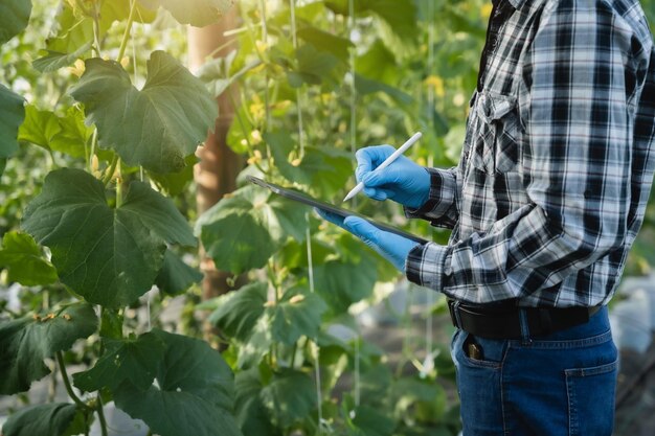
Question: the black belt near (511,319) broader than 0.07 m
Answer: No

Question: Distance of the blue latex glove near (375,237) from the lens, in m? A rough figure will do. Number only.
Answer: 1.66

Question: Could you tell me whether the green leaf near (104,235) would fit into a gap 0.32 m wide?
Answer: Yes

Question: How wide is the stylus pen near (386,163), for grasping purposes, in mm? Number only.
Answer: 9

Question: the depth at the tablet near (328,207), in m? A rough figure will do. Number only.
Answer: 1.66

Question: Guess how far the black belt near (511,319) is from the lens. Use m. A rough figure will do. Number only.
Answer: 1.67

